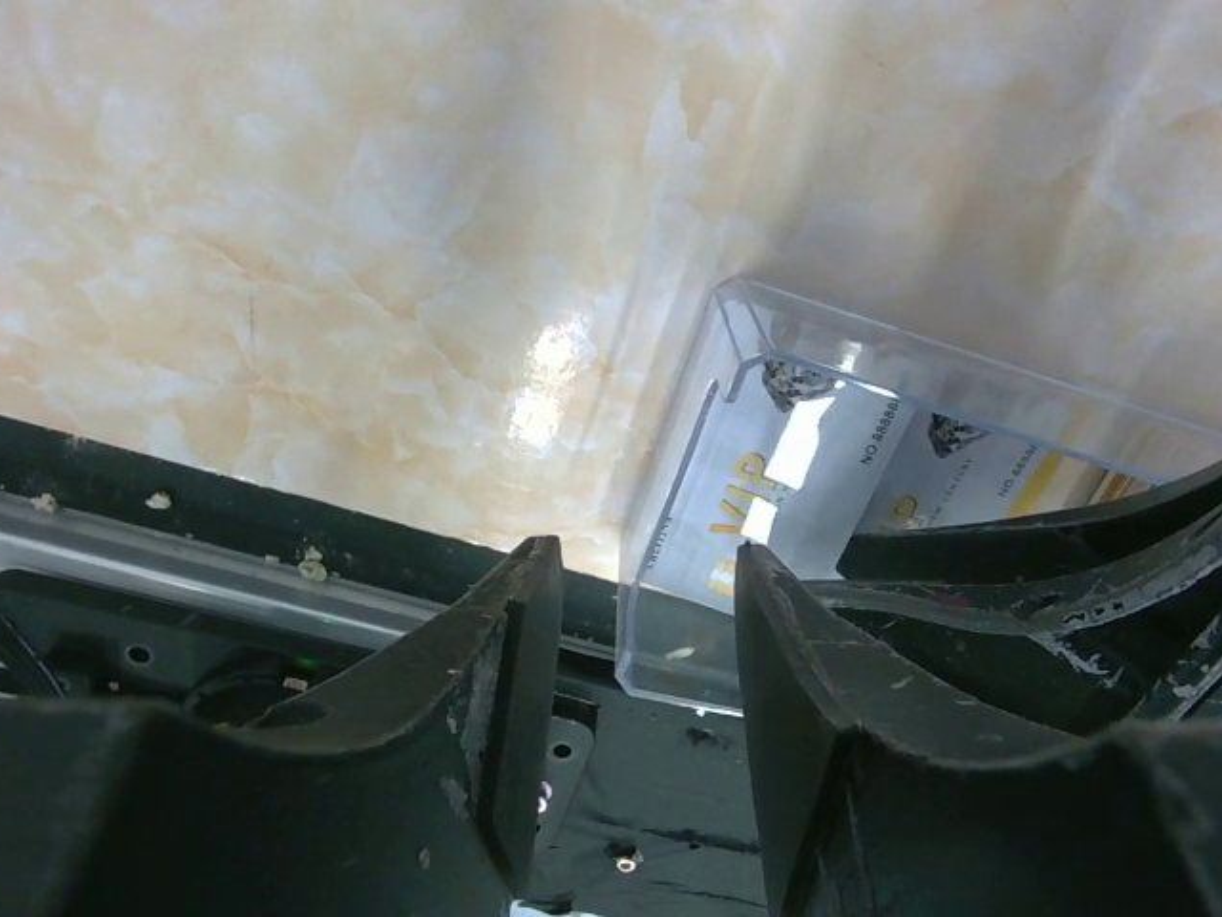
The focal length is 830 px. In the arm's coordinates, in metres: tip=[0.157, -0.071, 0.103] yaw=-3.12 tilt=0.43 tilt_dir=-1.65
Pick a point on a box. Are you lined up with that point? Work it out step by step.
Box: at (844, 428)
Where the gripper would land: (627, 385)
Offset right in the picture ≈ 0.061 m
Offset up in the picture ≈ -0.010 m
Picture right, in the arm's axes = (cos(yaw), sin(yaw)) = (cos(-3.12), sin(-3.12)) = (-1.000, -0.022)
Picture up, in the arm's axes = (-sin(yaw), cos(yaw)) = (0.022, -1.000)
Move = offset right × picture right + offset up × picture up = 0.061 × (-1.000, -0.022) + (-0.010) × (0.022, -1.000) = (-0.061, 0.009) m
Target = tip + move = (0.157, -0.071) + (-0.061, 0.009) = (0.096, -0.062) m
Length of the move = √((-0.061)² + 0.009²) = 0.062 m
Lined up (within 0.02 m)? 0.062 ≥ 0.02, so no
